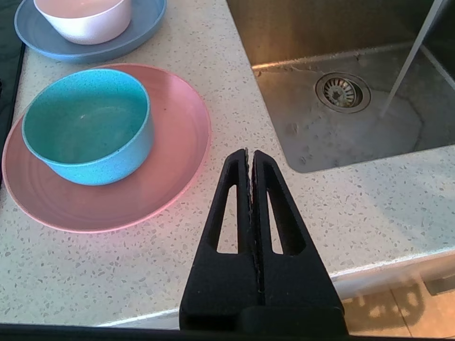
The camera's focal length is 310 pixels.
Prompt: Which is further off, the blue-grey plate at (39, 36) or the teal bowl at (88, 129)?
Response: blue-grey plate

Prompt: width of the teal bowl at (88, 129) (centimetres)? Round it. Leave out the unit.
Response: 12

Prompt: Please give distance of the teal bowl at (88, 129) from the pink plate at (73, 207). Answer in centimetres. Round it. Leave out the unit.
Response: 9

